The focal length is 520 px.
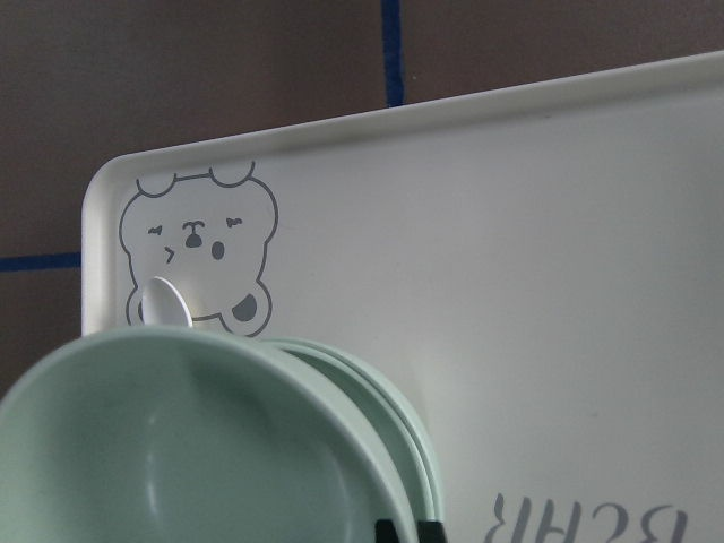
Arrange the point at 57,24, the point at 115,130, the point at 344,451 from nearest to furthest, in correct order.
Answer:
the point at 344,451
the point at 115,130
the point at 57,24

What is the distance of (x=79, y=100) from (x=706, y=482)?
1.329 ft

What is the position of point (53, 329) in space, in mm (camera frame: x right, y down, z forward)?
(-204, 39, 343)

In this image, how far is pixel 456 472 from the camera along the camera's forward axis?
0.243 meters

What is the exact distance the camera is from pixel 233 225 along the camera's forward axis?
0.295 m

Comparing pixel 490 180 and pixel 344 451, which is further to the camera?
pixel 490 180

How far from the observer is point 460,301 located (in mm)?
247

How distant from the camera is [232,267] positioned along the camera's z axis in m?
0.294

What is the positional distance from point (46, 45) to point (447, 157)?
0.299 meters

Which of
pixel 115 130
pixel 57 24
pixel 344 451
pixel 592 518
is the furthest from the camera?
pixel 57 24

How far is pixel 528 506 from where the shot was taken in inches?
9.08

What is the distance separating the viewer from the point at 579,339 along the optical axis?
22.7cm

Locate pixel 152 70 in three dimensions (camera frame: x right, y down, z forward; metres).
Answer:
(-0.132, -0.124, 0.326)

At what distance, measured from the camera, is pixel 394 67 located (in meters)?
0.268

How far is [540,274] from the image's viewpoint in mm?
235

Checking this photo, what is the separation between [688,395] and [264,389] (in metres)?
0.169

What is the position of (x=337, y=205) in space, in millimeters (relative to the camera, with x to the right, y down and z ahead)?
(-13, -34, 273)

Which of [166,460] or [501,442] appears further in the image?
[501,442]

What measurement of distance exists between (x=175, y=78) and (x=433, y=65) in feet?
0.528

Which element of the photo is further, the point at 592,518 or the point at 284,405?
the point at 592,518

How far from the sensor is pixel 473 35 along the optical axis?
25.4cm

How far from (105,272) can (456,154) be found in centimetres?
22.5

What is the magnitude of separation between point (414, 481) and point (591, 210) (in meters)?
0.142
